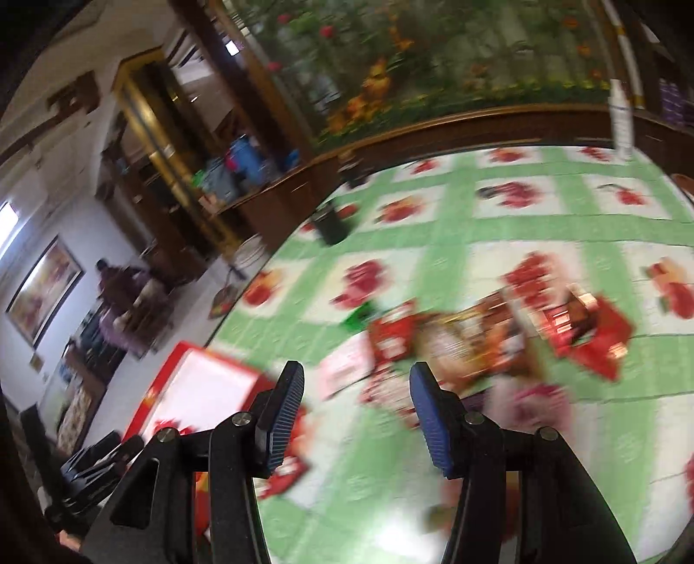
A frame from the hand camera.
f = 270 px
<question>Give the depth of point [284, 109] relative to the camera. Answer in centimeters. Number only.</question>
<answer>118.9</answer>
<question>Point to any box, then give the depth in centimeters. Don't guess: give "unknown" if it isn't shown.</question>
<answer>[204, 381], 33.0 centimeters</answer>
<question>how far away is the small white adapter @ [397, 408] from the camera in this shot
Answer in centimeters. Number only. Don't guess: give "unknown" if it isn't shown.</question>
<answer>unknown</answer>
